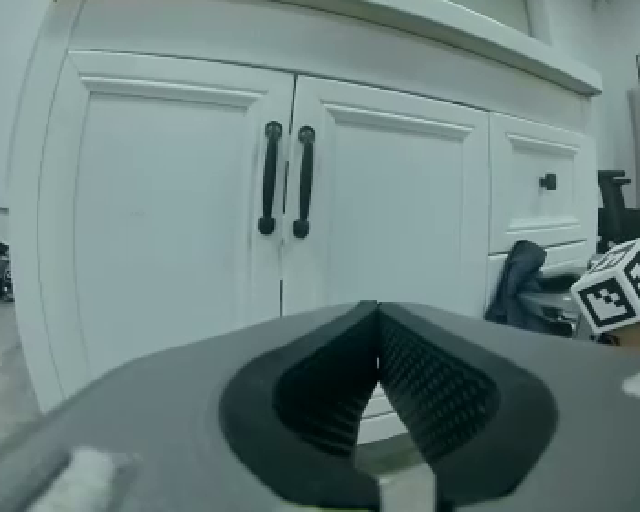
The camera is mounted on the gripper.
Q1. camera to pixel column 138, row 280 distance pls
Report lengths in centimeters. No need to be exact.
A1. It's 29 centimeters away.

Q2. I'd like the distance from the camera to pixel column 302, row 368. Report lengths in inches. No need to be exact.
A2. The depth is 3 inches.

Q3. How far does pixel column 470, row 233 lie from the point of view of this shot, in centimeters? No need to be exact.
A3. Approximately 35 centimeters.

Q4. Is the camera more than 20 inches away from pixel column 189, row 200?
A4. no

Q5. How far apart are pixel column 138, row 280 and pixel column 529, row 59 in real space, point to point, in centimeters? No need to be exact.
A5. That's roughly 61 centimeters.

